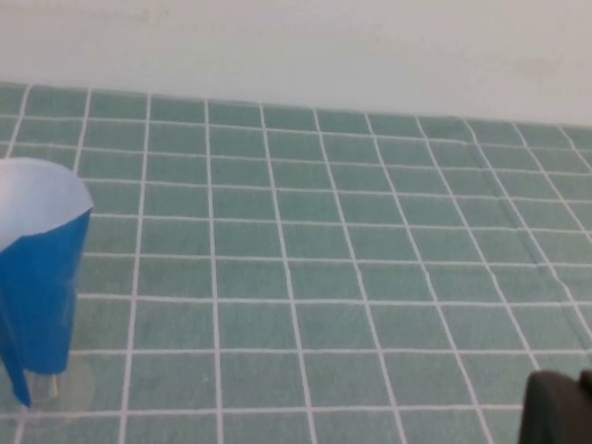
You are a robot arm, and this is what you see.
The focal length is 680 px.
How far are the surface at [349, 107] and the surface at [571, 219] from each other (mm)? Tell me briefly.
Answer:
About 213 mm, straight-line.
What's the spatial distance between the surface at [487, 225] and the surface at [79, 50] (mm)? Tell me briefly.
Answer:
roughly 351 mm
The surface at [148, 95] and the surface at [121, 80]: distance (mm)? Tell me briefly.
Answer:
Somewhere around 26 mm.
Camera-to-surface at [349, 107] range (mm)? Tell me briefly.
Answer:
It's 625 mm away.
